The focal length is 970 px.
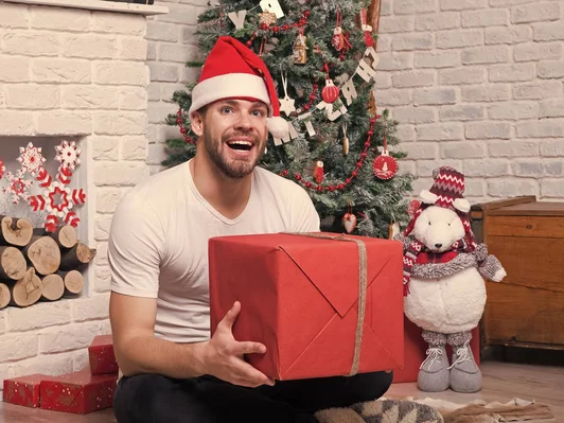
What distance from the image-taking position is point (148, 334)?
2119 mm

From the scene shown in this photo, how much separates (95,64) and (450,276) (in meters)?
1.44

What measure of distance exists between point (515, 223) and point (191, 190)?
5.33ft

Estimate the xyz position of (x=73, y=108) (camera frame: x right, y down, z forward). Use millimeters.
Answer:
(-728, -359, 3374)

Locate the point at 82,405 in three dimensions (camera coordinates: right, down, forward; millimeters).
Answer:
(-622, 603, 3004)

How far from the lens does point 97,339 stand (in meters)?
3.25

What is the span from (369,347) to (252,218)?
55cm

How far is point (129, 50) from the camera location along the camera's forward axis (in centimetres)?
352

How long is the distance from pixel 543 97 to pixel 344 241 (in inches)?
96.3

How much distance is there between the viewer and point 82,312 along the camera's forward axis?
3429 mm

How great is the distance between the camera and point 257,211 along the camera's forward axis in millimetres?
2398

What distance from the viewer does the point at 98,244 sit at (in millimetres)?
3486

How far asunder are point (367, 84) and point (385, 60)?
2.06ft

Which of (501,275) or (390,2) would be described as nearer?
(501,275)

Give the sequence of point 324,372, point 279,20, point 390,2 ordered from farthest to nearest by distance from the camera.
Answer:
point 390,2, point 279,20, point 324,372

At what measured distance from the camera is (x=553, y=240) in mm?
3479

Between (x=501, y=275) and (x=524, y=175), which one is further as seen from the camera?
(x=524, y=175)

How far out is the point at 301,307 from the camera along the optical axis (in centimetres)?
187

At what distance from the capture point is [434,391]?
3.21 meters

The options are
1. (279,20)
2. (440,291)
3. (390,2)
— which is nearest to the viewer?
(440,291)

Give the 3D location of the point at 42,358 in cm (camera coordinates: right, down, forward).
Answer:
(-82, 51, 332)

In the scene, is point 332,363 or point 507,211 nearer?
point 332,363

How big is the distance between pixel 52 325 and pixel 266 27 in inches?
54.4
